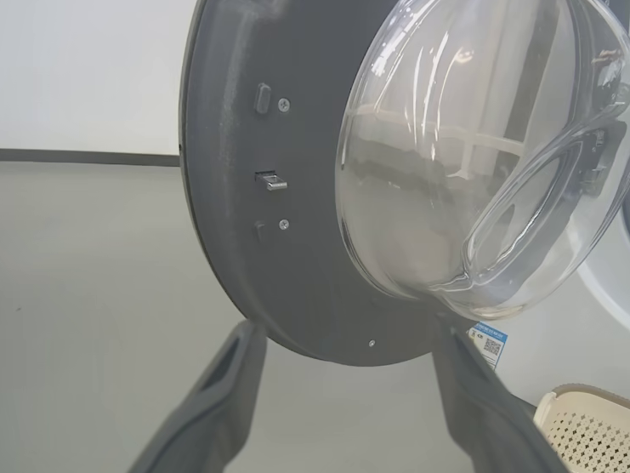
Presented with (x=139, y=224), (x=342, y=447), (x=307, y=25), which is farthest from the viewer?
(x=139, y=224)

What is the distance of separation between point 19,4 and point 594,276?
1.681m

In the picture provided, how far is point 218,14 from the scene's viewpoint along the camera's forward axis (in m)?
0.223

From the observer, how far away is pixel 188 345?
78.7 cm

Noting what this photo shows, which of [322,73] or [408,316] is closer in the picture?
[322,73]

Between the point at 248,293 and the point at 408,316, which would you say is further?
the point at 408,316

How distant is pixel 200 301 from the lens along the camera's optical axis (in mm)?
905

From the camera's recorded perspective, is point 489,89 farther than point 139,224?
No

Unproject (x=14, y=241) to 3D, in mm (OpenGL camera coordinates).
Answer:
(-746, -14, -1099)

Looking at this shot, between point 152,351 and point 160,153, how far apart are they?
36.76 inches

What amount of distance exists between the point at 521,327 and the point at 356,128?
19.98 inches

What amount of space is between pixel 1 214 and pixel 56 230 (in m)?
0.206

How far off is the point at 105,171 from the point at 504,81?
1.550 metres

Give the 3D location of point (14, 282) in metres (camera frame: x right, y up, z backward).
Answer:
(-0.644, -0.100, -0.945)

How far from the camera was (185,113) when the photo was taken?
24.1cm

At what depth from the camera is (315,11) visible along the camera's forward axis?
22.9 cm

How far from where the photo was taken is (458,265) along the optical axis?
0.935 ft

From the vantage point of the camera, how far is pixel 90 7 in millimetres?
1329

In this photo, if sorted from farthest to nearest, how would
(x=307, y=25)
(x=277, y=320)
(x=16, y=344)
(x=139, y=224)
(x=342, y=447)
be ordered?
(x=139, y=224) → (x=16, y=344) → (x=342, y=447) → (x=277, y=320) → (x=307, y=25)

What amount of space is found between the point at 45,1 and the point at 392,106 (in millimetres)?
1501

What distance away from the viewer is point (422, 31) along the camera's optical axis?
0.256 meters

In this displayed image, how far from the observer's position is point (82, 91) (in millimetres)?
1438

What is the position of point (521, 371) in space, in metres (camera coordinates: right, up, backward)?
(0.343, -0.225, -0.646)
